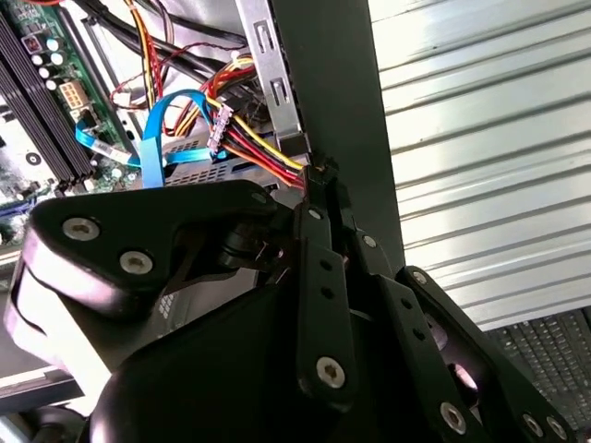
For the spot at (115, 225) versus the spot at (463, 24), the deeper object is the spot at (463, 24).
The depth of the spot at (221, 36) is 11.3in.
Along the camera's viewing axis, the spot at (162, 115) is 6.1in out.
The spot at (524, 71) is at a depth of 12.9in.
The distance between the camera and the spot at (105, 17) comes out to 9.3in.
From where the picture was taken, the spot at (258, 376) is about 2.6in away.
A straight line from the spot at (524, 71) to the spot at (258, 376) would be 14.8in long.
